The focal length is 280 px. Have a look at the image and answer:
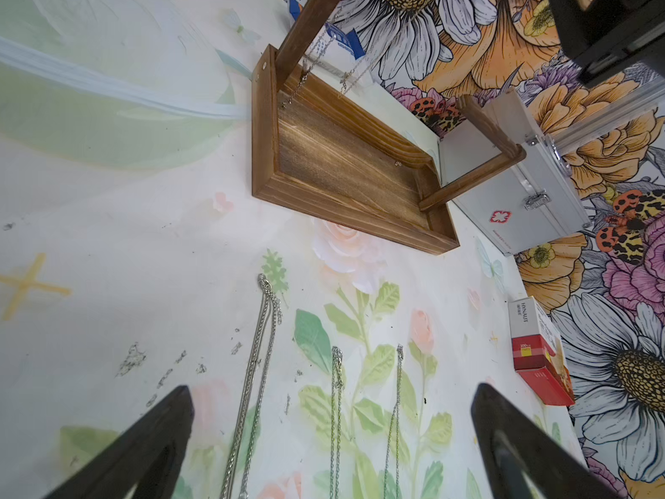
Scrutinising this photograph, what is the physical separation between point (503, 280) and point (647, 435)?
352 mm

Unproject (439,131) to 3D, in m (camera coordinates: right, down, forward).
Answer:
(0.264, -0.272, 0.693)

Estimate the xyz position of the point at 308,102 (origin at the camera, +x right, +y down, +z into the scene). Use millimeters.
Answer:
(-29, -164, 337)

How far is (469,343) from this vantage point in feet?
1.322

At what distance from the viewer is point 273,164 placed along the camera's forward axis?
0.742 ft

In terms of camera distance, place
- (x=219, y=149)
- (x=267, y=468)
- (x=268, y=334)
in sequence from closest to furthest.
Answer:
(x=267, y=468) → (x=268, y=334) → (x=219, y=149)

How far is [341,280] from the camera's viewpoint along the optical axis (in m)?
0.284

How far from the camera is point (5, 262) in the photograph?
0.459 ft

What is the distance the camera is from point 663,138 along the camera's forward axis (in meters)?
0.588

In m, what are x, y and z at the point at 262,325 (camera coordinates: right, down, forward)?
(-0.052, 0.053, 0.213)

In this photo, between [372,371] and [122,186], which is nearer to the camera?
[122,186]

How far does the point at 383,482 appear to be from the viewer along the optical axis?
234 millimetres

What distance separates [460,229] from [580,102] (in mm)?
442

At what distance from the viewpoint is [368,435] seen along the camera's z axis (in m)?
0.240

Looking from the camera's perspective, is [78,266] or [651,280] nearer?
[78,266]

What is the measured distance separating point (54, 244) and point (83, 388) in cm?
7.2

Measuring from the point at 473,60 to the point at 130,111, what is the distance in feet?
1.942

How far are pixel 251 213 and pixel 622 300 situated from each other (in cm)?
77.0

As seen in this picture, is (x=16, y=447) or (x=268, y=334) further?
(x=268, y=334)

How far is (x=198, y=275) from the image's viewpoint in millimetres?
197

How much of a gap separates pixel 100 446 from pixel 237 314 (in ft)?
0.295

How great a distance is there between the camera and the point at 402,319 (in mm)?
324

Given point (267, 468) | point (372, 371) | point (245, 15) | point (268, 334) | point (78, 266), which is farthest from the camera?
point (245, 15)
